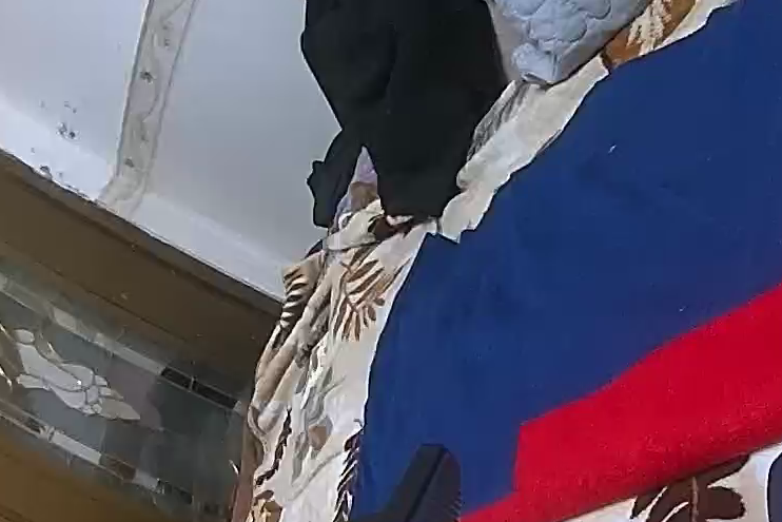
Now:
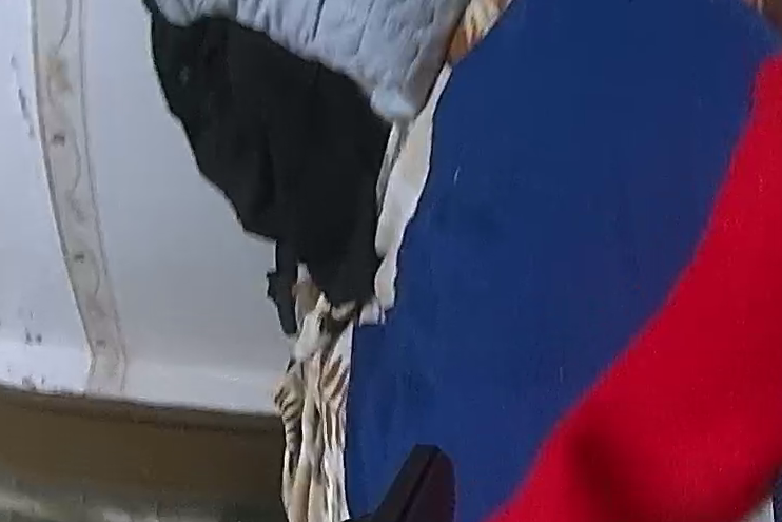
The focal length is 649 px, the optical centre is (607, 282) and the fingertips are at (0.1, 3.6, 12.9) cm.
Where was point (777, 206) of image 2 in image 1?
out of view
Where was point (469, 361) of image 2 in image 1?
[572, 289]
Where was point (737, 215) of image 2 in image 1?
out of view
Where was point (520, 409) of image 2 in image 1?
[603, 337]
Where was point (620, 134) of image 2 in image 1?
[775, 171]
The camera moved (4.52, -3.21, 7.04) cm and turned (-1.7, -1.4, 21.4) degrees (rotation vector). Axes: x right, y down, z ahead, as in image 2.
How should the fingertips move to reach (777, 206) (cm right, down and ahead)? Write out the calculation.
Same point in image 1: out of view, so can't triangulate
Estimated depth ≈ 11.0 cm
Right of the camera = (x - centre x) * depth / focal length = (777 - 607) * 11.0 / 649 = 2.9 cm
Down from the camera = (y - centre y) * depth / focal length = (206 - 282) * 11.0 / 649 = -1.3 cm
From the fingertips = (right, down, depth) - fingertips = (2.9, -1.3, 11.0) - (0.1, 3.6, 12.9) = (2.8, -4.9, -1.9) cm
Between the fingers? no
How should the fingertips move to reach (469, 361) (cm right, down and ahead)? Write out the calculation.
Same point in image 1: (572, 289)
Lens distortion: small
Corrected for the turn = (572, 289) rotated by (1.7, 1.4, -21.4) degrees = (589, 280)
Parallax in x = 589 - 469 = 120 px
Pixels from centre = 589 - 607 = -18 px
Depth = (focal length * move right - pixels from centre * move ahead) / parallax = (649 * 4.52 - (-18) * 7.04) / 120 = (2933.48 - (-126.72)) / 120 = 3060.2 / 120 = 25.5 cm
Right of the camera = (x - centre x) * depth / focal length = (469 - 607) * 25.5 / 649 = -5.4 cm
Down from the camera = (y - centre y) * depth / focal length = (361 - 282) * 25.5 / 649 = 3.1 cm
From the fingertips = (right, down, depth) - fingertips = (-5.4, 3.1, 25.5) - (0.1, 3.6, 12.9) = (-5.5, -0.5, 12.6) cm
Between the fingers? no
